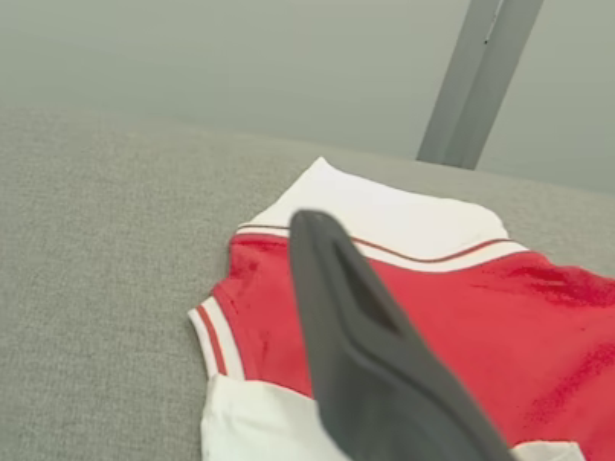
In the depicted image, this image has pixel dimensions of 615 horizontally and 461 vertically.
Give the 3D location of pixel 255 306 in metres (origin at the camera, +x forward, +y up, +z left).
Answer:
(0.337, -0.034, 0.023)

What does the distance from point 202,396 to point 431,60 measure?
25.43 inches

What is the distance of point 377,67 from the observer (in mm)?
859

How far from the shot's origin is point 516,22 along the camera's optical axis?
33.91 inches

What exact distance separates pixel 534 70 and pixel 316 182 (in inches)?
19.92

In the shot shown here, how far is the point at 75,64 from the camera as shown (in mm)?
797

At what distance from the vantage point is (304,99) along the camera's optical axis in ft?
2.830

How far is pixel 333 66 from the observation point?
848 mm

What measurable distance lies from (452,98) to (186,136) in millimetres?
457

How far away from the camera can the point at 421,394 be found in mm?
80

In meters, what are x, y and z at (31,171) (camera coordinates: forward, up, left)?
(0.411, 0.034, 0.159)

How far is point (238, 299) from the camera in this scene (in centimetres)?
34.0

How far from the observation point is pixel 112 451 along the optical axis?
262 millimetres

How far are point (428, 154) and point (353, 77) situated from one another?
136 millimetres

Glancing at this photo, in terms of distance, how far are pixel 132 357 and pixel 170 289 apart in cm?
5.2

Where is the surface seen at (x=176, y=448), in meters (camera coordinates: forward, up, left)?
(0.273, -0.080, 0.048)

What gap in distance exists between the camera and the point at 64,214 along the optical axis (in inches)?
14.98
